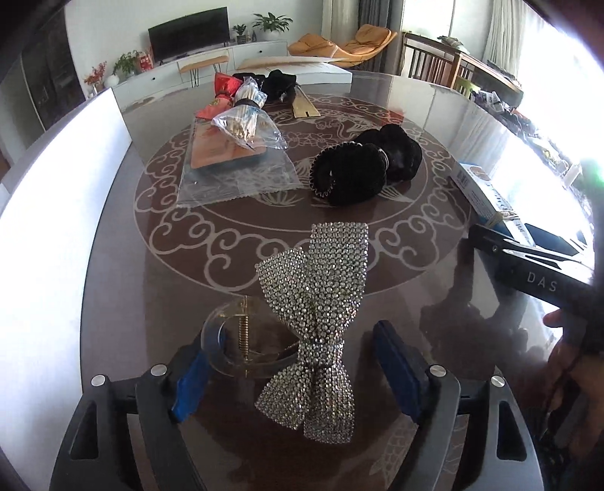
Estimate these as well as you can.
Q1. In the actual world, point (140, 336) is how far from the rhinestone bow hair clip @ (321, 324), in millimeters?
A1. 115 mm

Q2. Checking: how far is the gold strip @ (305, 105) from my camera right now, in millimeters?
A2. 260 mm

Q3. Pick the nearer of the rhinestone bow hair clip @ (321, 324) and the dark patterned table @ (151, 286).
A3. the rhinestone bow hair clip

Q4. Point (250, 395) is how far from the camera, in millimeters?
A4. 106 mm

Q5. Which is further off, point (140, 336) or point (278, 158)?
A5. point (278, 158)

Q6. depth from camera for point (229, 326)
(in millimeters)
A6. 124 mm

Q7. Distance of point (216, 312) from the lens, in millimeters?
A7. 127 mm

Q8. Tell me if point (289, 130) is beyond 100 mm from the camera.
A8. yes

